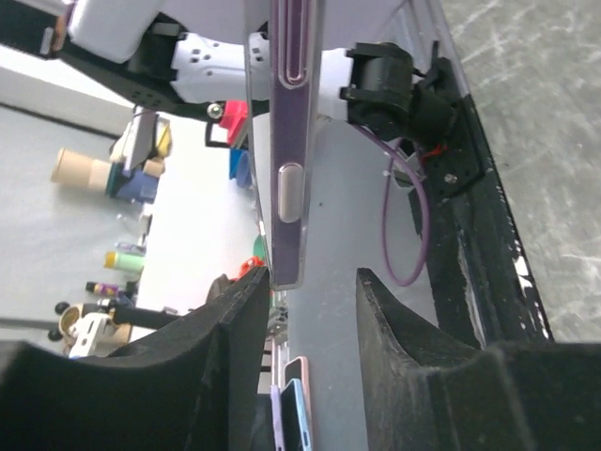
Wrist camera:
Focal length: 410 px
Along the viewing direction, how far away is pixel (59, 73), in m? 2.84 m.
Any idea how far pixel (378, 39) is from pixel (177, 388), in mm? 753 mm.
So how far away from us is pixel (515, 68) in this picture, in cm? 42 cm.
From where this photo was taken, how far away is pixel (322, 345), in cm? 65 cm.
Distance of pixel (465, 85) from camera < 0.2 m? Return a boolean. False
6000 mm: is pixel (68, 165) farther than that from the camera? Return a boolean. False
